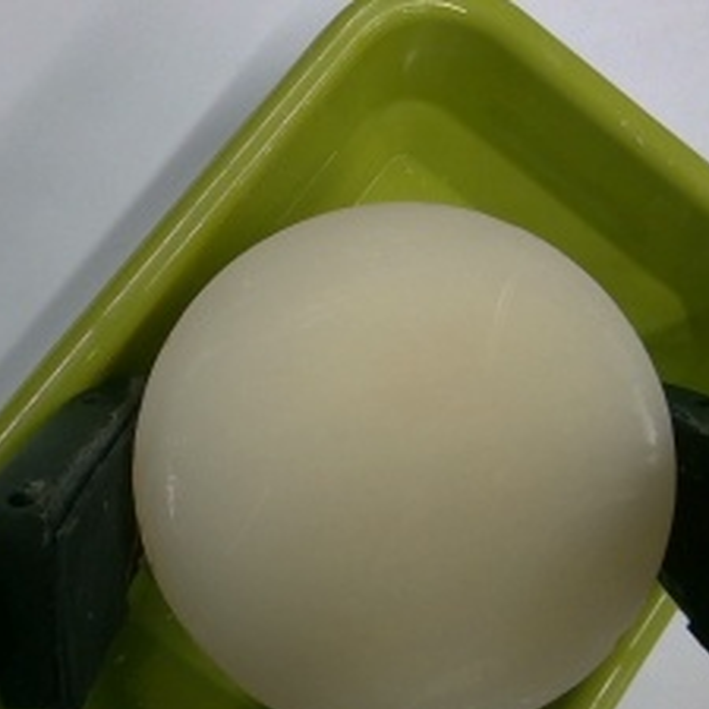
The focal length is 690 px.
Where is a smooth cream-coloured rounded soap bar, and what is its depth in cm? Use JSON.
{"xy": [404, 471], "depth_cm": 7.4}
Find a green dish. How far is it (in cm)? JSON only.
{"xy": [436, 105], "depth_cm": 12.1}
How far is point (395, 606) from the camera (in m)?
0.074
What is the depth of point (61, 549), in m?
0.065
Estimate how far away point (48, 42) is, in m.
0.129
